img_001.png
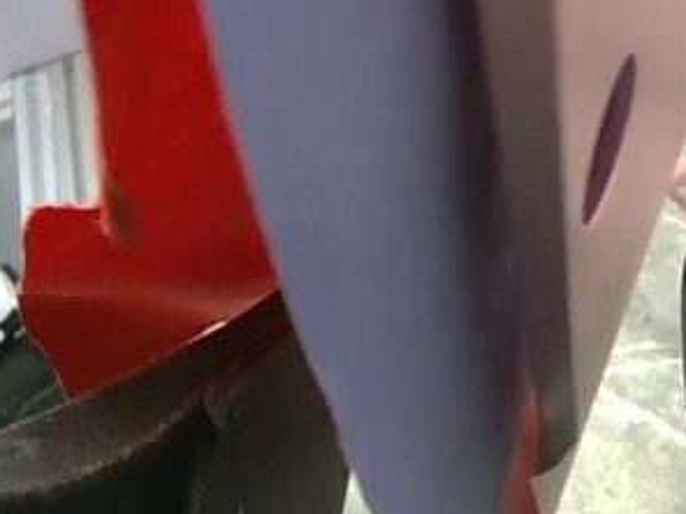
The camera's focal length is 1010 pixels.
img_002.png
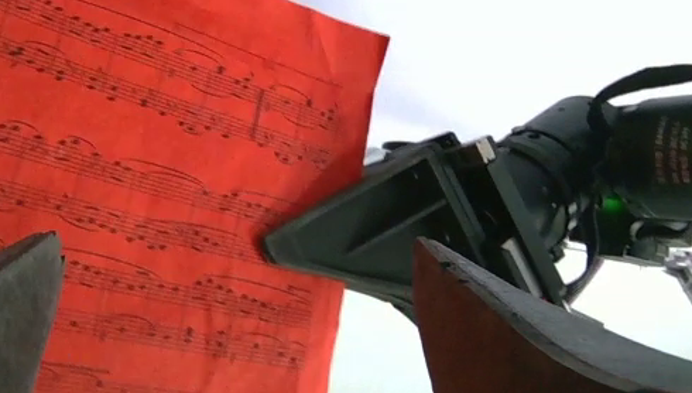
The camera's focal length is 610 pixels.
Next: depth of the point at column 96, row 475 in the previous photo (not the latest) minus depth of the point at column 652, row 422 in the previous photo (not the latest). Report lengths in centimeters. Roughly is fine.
-52
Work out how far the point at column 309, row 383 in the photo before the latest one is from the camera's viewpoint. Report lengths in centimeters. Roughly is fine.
11
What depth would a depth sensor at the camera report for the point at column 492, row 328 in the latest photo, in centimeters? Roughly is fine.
10
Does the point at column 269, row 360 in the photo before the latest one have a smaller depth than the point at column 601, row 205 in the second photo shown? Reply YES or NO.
YES
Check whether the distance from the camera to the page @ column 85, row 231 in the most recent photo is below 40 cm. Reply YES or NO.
YES
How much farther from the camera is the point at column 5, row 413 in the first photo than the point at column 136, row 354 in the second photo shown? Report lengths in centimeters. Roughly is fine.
36
